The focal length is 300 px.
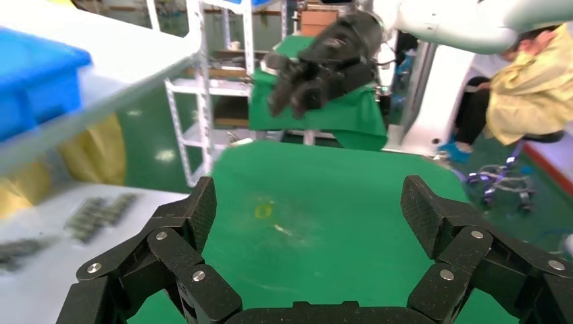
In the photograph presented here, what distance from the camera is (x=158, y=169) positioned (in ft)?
7.345

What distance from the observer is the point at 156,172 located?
2209 mm

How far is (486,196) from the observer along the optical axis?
6.121ft

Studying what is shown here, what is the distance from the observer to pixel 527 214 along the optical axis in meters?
1.772

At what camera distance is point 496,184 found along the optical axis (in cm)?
194.8
